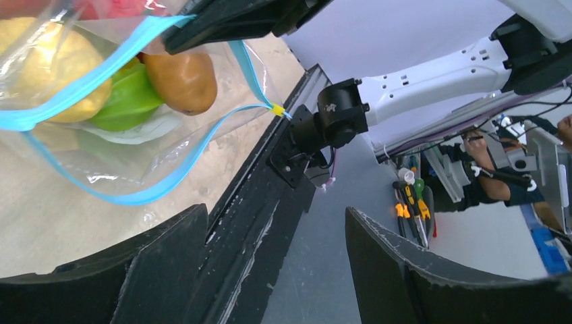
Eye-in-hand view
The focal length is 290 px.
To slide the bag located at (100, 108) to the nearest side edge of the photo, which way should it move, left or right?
left
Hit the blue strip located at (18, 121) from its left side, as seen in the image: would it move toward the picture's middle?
yes
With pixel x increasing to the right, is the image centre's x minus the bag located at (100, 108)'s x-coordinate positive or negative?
positive
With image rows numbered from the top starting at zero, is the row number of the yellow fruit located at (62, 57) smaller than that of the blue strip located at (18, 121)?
yes
